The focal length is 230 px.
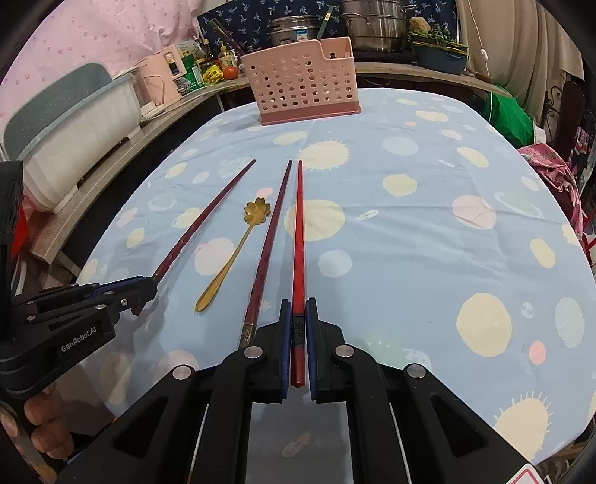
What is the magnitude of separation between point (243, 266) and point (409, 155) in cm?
21.9

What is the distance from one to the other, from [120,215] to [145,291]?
0.871 ft

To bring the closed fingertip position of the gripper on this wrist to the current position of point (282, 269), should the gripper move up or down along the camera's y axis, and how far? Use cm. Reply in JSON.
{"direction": "up", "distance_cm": 2.2}

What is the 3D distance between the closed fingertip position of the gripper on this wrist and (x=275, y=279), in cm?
4.6

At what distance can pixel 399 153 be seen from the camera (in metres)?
0.237

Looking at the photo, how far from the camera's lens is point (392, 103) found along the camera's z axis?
1.179 ft

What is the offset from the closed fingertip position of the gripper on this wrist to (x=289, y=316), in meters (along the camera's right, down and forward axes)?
(-0.006, -0.007, -0.028)

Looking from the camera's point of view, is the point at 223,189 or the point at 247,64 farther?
the point at 247,64

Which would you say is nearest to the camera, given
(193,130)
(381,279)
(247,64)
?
(381,279)

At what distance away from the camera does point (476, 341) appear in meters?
0.106

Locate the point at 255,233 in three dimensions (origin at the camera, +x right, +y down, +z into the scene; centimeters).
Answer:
(-3.9, -1.5, 20.3)

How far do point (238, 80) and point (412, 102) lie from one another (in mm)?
735

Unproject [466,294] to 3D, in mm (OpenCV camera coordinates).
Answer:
(115, 30, 126)

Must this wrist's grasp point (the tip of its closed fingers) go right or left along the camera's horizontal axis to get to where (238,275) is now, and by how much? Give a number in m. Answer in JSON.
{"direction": "left", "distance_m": 0.049}

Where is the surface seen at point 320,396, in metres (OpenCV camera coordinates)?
(0.006, 0.046, 0.062)

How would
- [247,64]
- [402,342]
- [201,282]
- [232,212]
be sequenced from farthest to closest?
[247,64]
[232,212]
[201,282]
[402,342]

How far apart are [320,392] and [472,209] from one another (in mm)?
202

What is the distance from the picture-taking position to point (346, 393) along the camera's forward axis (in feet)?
0.205

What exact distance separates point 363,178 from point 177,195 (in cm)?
24.3

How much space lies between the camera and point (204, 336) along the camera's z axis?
150 mm

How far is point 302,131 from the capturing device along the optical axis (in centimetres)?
32.3

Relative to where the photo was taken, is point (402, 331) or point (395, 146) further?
point (395, 146)

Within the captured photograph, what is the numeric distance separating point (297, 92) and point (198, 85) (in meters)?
0.741

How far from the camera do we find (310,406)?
0.109m

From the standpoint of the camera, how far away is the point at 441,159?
8.58 inches

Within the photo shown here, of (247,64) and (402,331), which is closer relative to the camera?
(402,331)

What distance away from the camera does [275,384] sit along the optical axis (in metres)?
0.063
